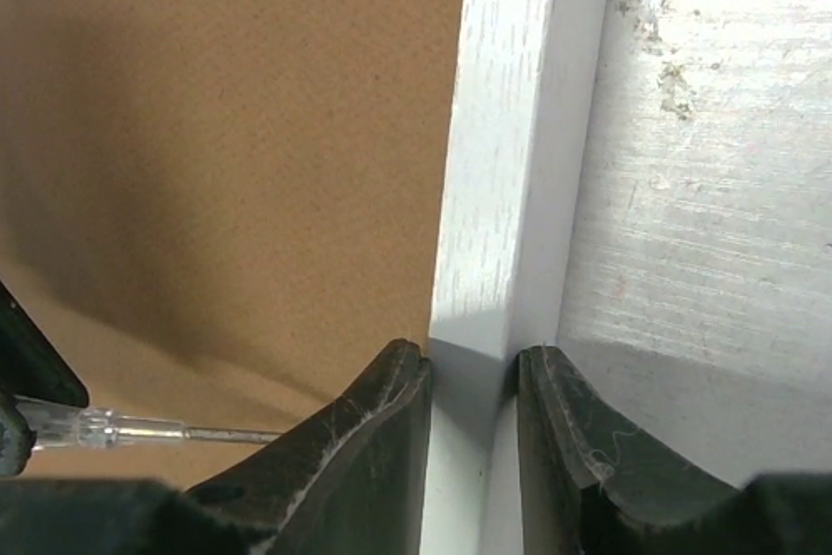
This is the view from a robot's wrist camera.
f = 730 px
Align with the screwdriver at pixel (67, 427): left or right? left
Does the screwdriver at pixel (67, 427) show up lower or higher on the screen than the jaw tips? lower
